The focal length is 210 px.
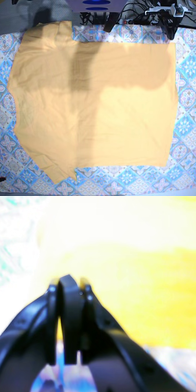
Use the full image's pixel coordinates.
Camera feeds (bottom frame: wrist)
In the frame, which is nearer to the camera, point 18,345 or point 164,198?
point 18,345

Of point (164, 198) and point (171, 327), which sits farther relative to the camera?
point (164, 198)

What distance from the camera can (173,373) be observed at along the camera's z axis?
0.18 metres

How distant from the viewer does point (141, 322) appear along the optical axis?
21.9cm

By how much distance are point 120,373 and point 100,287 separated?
7.18 inches

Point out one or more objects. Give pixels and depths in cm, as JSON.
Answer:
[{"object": "T-shirt", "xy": [182, 279], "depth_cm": 27.3}]

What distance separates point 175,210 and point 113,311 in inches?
11.39

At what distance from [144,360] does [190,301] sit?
19.9cm

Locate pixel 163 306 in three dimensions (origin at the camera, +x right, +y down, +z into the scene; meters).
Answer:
(0.070, 0.014, 0.237)

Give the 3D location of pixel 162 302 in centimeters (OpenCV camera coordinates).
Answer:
(7.1, 1.0, 24.2)

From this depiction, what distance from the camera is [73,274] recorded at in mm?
262

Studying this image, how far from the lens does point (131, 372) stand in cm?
6.4

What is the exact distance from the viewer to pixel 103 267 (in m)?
0.28

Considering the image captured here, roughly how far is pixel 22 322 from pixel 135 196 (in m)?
0.44

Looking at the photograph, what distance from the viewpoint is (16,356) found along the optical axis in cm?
6.9

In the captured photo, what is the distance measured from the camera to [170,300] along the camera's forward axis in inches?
9.66

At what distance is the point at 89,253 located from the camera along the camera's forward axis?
298mm

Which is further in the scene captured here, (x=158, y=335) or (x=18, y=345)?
(x=158, y=335)
